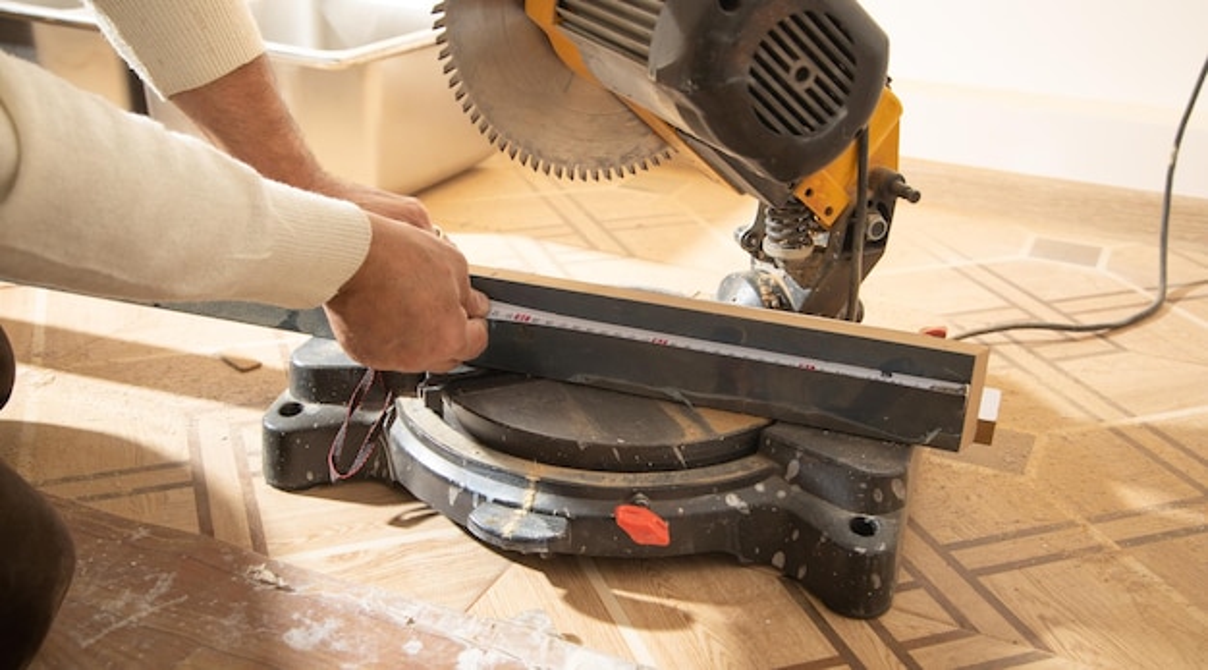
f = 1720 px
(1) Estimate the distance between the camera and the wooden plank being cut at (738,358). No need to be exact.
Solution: Around 1.2 metres.
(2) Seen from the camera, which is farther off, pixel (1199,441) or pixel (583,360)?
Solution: Pixel (1199,441).
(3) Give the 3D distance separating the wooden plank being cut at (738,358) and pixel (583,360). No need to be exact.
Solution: Around 0.1 metres.
